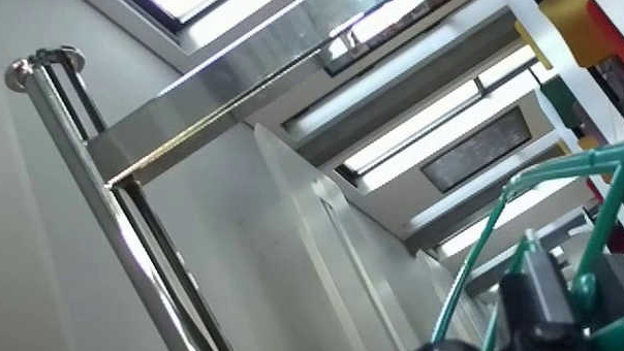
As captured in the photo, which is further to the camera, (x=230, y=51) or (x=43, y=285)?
(x=43, y=285)

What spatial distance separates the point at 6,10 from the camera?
3558mm

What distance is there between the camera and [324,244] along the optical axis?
13.478 ft

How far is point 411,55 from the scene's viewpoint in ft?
18.653

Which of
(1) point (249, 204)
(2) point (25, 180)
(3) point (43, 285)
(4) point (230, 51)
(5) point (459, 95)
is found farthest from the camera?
(5) point (459, 95)

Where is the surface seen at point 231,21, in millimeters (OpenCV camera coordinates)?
(-498, -1013, 4891)

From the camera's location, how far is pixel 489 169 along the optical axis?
7593 mm

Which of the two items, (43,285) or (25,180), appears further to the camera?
(25,180)

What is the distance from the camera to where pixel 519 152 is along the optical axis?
24.691ft

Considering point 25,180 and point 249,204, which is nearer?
point 25,180

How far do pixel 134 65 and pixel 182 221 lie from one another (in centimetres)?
123.4

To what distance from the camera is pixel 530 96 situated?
22.971ft

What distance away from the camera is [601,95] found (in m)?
3.684

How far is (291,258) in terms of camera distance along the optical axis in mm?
4281

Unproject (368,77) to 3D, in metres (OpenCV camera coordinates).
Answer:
(0.472, -0.789, 5.782)

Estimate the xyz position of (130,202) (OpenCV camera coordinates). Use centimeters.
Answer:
(-8.6, 1.4, 36.7)

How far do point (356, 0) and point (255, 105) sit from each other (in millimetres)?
74

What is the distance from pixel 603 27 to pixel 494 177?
492.8 cm

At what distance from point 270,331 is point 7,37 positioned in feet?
5.918

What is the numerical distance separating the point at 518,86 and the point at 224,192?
3.635m

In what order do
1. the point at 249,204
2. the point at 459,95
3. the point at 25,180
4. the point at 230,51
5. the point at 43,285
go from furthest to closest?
the point at 459,95 → the point at 249,204 → the point at 25,180 → the point at 43,285 → the point at 230,51

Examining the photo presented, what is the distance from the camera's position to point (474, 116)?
691.3 centimetres

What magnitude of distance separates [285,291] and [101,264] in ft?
5.601
